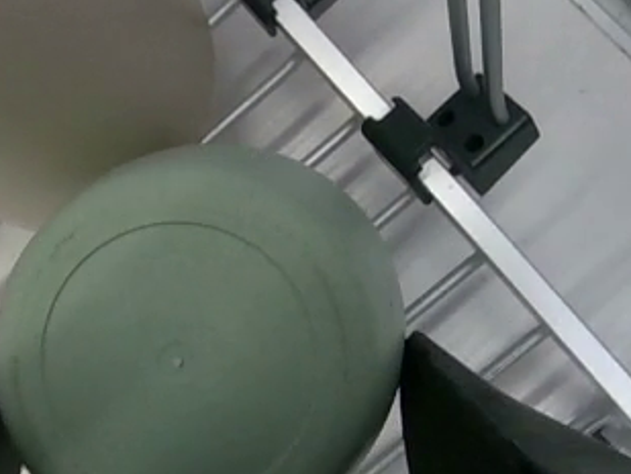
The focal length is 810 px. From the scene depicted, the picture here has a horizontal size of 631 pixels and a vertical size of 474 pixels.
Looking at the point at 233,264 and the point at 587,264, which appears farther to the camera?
the point at 587,264

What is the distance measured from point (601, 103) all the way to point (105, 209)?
18.7 cm

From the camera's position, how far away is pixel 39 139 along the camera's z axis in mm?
157

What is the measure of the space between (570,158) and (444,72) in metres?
0.046

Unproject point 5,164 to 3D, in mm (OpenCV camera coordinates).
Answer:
(-64, -15, 158)

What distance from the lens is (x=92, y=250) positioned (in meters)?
0.111

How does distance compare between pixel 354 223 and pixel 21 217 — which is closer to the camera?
pixel 354 223

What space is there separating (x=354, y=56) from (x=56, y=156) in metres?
0.123

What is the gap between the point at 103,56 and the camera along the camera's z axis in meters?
0.156

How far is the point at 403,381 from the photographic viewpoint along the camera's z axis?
0.475 feet

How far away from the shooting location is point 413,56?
10.20 inches

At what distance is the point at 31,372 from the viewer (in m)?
0.111

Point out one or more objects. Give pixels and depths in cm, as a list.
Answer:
- green cup (197, 350): 11.1 cm

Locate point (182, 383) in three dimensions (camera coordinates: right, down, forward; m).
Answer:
(-0.019, 0.020, 0.111)

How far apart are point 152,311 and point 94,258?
11mm

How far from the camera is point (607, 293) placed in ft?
0.829

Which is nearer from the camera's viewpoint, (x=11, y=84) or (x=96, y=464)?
(x=96, y=464)

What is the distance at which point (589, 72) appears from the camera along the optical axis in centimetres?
25.6
